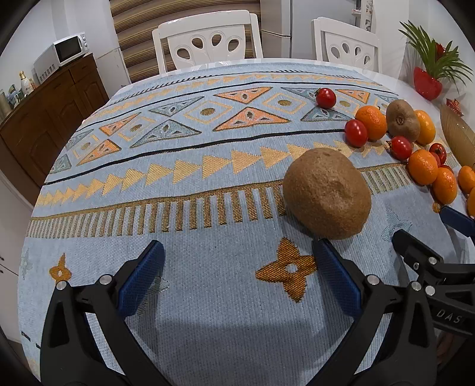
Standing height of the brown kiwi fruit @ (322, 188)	0.047 metres.
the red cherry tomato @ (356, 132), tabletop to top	0.024 metres.
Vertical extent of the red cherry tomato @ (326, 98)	0.025 metres.
